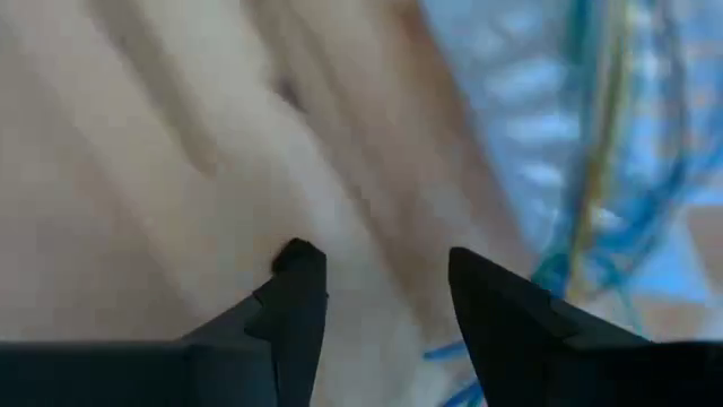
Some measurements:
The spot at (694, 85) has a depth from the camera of 13.8 centimeters.
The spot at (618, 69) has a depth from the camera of 13.1 centimeters.
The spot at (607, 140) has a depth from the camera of 13.2 centimeters.
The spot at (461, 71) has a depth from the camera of 11.4 centimeters.
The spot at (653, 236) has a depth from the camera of 13.9 centimeters.
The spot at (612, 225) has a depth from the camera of 13.5 centimeters.
